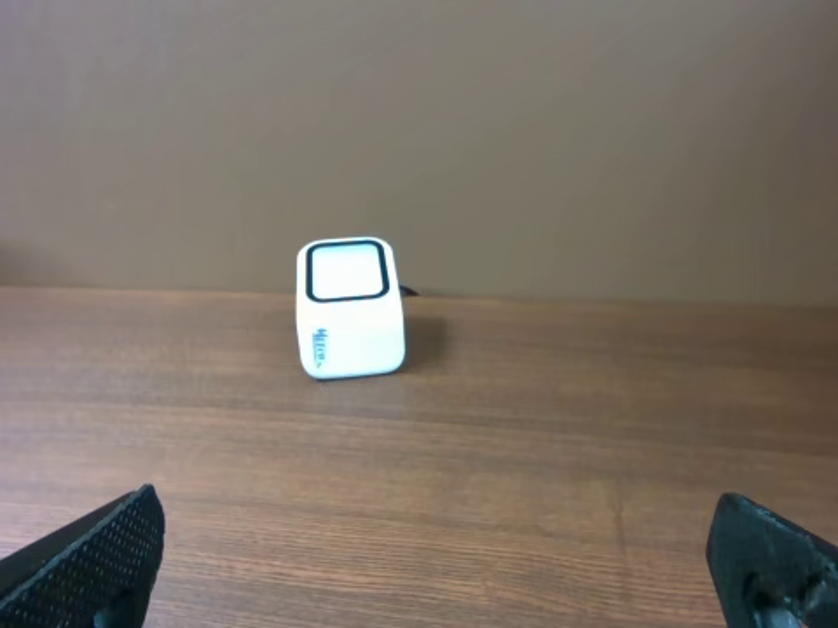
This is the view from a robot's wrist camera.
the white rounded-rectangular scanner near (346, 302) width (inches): 3
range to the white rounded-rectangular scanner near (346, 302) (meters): 0.48
